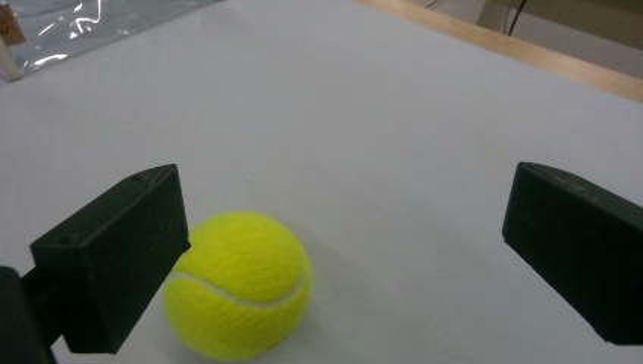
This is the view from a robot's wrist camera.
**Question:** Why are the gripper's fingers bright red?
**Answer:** They aren't red; they're black.

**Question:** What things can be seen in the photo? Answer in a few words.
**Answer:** A tennis ball, clear plastic, gripper fingers

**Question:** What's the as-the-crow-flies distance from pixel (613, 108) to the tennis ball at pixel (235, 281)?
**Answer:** 37.8 centimetres

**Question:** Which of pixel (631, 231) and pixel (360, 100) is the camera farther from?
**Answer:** Pixel (360, 100)

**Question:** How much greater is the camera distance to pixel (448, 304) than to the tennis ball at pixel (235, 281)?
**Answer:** 6.0 centimetres

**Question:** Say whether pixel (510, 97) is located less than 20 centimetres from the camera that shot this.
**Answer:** Nope

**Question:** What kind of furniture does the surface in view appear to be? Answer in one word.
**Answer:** Table

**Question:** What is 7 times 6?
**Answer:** It is 42.

